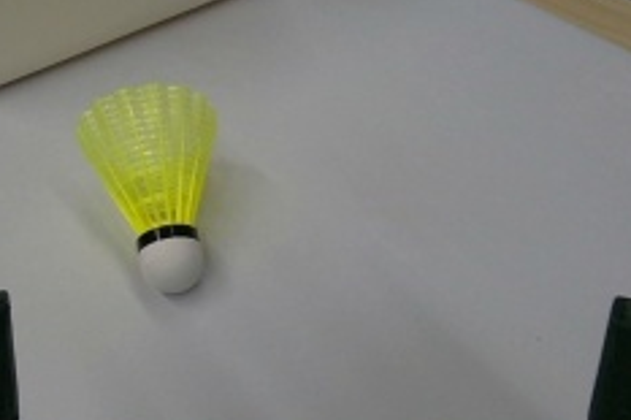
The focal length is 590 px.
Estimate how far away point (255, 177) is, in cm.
29.3
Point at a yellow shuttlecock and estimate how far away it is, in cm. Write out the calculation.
Location: (144, 131)
Edges: (147, 85), (147, 280)
Apparent size = 280 - 85 = 195 px
Actual size ≈ 8.1 cm
Distance = focal length · actual size / apparent size = 590 · 8.1 / 195 = 24.5 cm
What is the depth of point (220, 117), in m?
0.322
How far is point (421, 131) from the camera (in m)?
0.309
